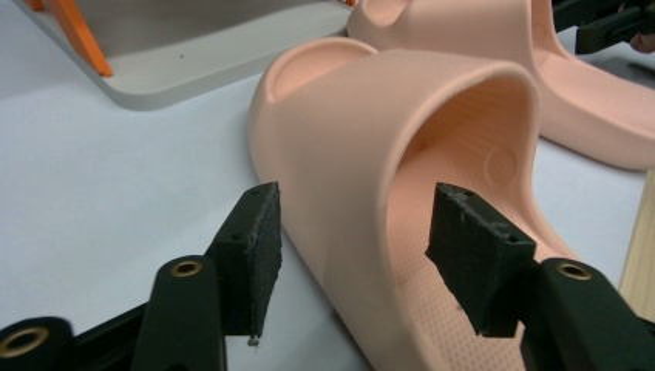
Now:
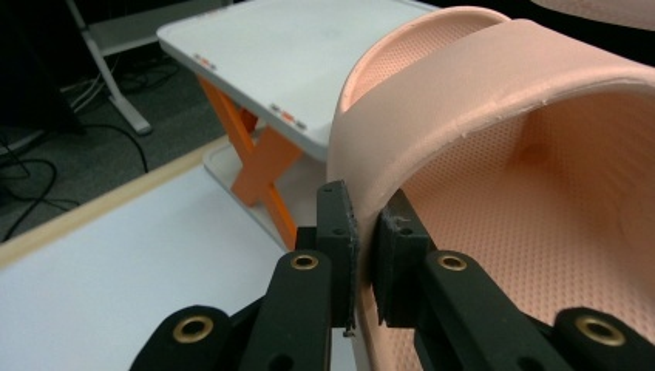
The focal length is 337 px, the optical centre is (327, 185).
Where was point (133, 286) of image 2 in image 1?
out of view
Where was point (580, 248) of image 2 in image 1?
out of view
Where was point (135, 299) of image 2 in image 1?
out of view
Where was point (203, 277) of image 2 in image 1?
out of view
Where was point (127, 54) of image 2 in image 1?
out of view
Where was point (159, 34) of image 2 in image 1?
out of view
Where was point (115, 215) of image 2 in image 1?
out of view
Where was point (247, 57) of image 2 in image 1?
out of view
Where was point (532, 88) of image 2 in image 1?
moved
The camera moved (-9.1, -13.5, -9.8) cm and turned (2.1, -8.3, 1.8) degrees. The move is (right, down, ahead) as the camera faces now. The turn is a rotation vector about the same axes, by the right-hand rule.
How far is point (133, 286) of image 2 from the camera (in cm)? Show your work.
Match in image 1: out of view, so can't triangulate
Depth by eye ~ 32.1 cm
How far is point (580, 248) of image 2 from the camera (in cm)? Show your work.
Match in image 1: out of view, so can't triangulate
Depth by eye ~ 15.7 cm
